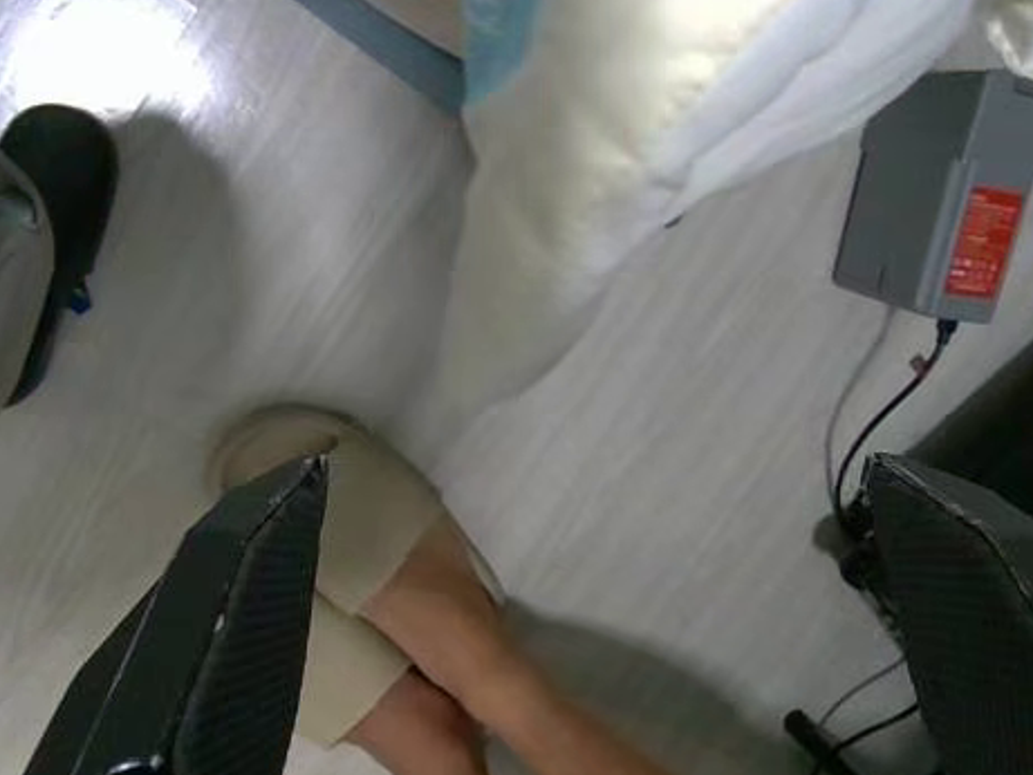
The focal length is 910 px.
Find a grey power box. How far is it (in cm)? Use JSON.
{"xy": [946, 187], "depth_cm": 67.5}
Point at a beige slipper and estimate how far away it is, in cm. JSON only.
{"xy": [370, 558], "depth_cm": 62.1}
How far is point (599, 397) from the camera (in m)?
0.716
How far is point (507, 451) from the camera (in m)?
0.705
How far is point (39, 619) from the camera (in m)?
0.637
